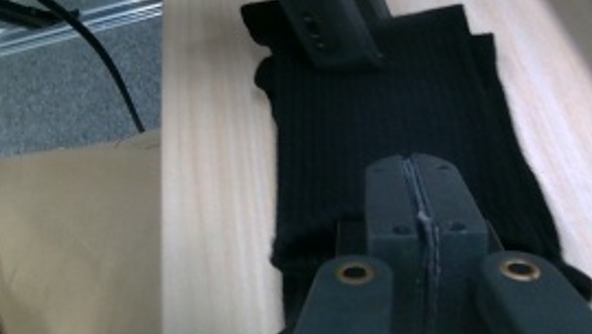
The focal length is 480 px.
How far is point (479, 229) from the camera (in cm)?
6.7
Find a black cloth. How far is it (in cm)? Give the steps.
Position in the image: (422, 106)
Edge pixels: (276, 155), (507, 114)
Size in pixels = √((507 − 276)² + (155 − 114)²) = 235 px
Actual size ≈ 8.6 cm
Depth = focal length × actual size ÷ size in pixels = 480 × 8.6 ÷ 235 = 17.6 cm
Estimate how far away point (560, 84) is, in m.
0.19
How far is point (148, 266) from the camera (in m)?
0.27
